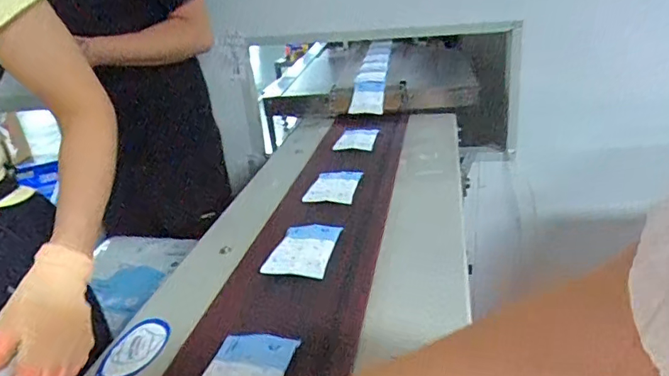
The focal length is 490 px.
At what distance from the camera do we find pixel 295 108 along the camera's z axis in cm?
130.6

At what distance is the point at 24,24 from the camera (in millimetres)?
528

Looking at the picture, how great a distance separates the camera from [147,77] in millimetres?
1213

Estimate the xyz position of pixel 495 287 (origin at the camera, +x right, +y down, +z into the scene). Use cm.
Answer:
(60.8, 37.3, 182.9)

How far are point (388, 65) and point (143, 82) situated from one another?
0.756m

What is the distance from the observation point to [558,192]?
1.431 meters

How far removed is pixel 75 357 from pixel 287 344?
0.682 feet

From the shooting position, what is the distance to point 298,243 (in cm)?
72.3

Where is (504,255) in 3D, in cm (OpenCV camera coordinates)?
(59.0, 23.5, 168.3)

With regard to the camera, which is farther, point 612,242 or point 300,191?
point 612,242

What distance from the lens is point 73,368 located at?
18.54 inches

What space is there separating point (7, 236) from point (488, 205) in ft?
4.035

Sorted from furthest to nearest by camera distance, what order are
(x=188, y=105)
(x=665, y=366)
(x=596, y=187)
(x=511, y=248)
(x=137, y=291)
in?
(x=511, y=248), (x=596, y=187), (x=188, y=105), (x=137, y=291), (x=665, y=366)

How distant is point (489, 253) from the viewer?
1663 millimetres

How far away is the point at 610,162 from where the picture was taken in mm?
1387

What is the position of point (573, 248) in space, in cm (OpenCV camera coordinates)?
(81.9, 20.8, 166.5)

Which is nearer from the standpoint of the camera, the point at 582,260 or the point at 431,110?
the point at 431,110

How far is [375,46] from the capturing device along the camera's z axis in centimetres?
151.3

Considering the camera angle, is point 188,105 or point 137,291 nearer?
point 137,291

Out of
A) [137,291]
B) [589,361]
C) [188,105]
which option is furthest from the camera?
[188,105]

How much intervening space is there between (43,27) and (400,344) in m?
1.180

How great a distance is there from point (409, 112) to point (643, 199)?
797mm

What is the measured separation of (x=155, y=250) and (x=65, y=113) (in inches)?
26.34
